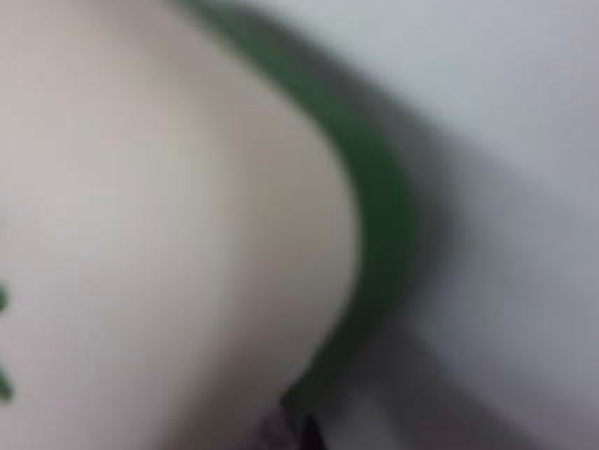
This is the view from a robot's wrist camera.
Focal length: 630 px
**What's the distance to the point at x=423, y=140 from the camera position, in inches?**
about 5 in

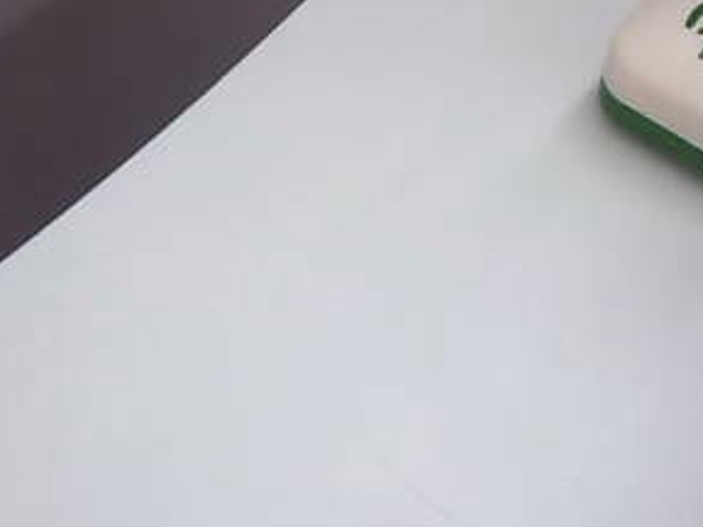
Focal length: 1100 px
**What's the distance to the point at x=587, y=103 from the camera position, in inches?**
about 22 in

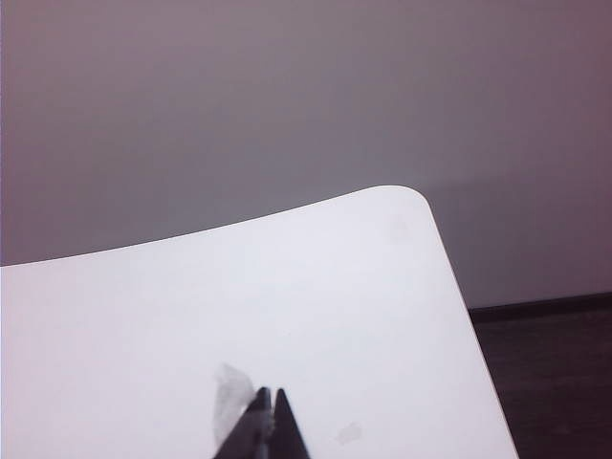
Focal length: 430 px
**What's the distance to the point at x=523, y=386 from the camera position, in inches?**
about 39 in

